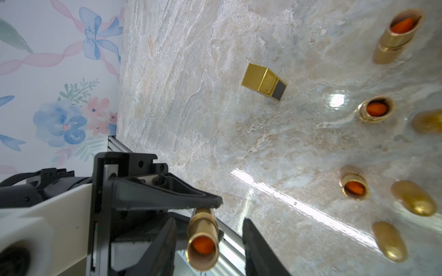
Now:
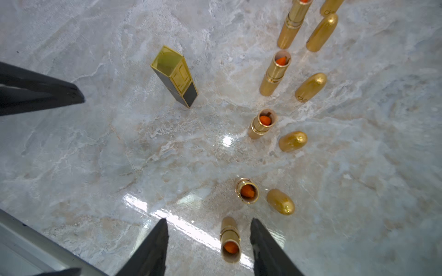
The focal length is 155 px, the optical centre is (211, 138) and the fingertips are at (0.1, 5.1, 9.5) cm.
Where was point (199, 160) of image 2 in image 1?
[295, 150]
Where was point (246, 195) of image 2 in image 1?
[352, 191]
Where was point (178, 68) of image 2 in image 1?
[264, 78]
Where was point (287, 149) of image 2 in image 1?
[429, 131]
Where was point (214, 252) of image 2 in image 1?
[321, 234]
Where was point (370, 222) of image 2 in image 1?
out of view
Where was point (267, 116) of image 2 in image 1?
[380, 103]
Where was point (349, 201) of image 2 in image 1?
out of view
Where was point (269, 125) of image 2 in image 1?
[384, 114]
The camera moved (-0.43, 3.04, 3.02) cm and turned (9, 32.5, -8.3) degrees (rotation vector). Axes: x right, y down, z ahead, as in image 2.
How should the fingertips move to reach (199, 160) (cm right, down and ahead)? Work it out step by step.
Same point in image 1: (295, 150)
Lens distortion: small
With the camera's turn undone = (295, 150) rotated by (-9, -32.5, 8.3) degrees = (197, 178)
Parallax in y = 178 - 160 = 18 px
Pixels from centre = 178 - 138 = 40 px
Depth = (focal length * move down - pixels from centre * move ahead) / parallax = (155 * 3.04 - 40 * 3.02) / 18 = (471.2 - 120.8) / 18 = 350.4 / 18 = 19.5 cm
Right of the camera ≈ -1.5 cm
Down from the camera ≈ 2.6 cm
From the fingertips = (right, down, depth) - fingertips = (-1.5, 2.6, 19.5) - (0.1, 5.1, 9.5) = (-1.6, -2.5, 10.0) cm
Would closing now pinch that exact spot? no
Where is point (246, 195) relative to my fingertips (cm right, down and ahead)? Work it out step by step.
Same point in image 1: (352, 191)
Lens distortion: small
With the camera's turn undone = (352, 191) rotated by (-9, -32.5, 8.3) degrees = (234, 213)
Parallax in y = 213 - 195 = 18 px
Pixels from centre = 213 - 138 = 75 px
Depth = (focal length * move down - pixels from centre * move ahead) / parallax = (155 * 3.04 - 75 * 3.02) / 18 = (471.2 - 226.5) / 18 = 244.7 / 18 = 13.6 cm
Right of the camera ≈ 3.1 cm
Down from the camera ≈ 4.7 cm
From the fingertips = (right, down, depth) - fingertips = (3.1, 4.7, 13.6) - (0.1, 5.1, 9.5) = (3.0, -0.4, 4.1) cm
Would closing now pinch that exact spot? no
